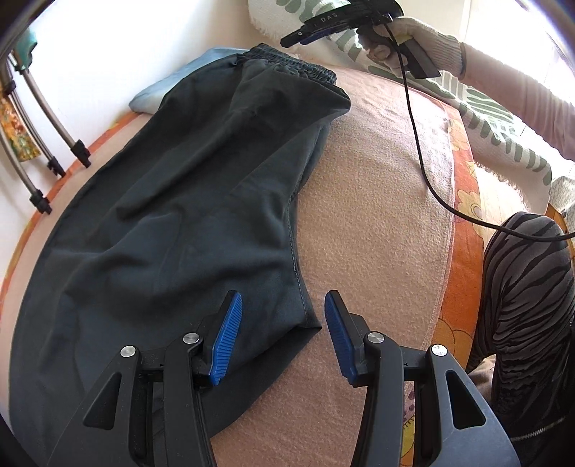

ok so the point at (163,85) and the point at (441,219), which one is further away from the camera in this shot the point at (163,85)
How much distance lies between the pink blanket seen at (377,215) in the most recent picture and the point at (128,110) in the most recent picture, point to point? roughly 486 millimeters
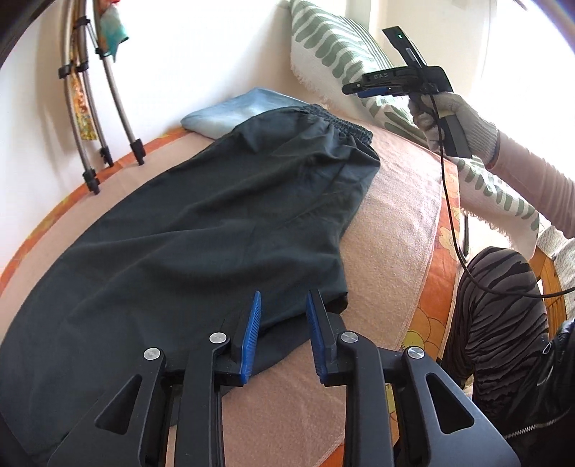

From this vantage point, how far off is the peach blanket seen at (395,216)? roughly 271 millimeters
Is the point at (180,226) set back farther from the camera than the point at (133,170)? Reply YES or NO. NO
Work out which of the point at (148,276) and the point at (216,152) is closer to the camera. the point at (148,276)
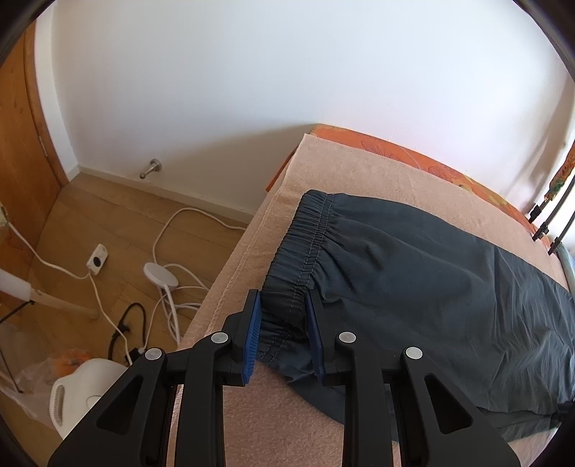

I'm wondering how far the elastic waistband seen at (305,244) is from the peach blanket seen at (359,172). roughly 154 millimeters
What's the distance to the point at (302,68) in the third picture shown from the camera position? roughly 293 millimeters
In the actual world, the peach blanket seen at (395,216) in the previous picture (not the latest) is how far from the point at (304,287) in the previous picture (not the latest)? roughly 175 millimeters
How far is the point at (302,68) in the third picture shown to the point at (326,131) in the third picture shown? roughly 122 millimeters
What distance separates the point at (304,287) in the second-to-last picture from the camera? roughly 186 millimeters
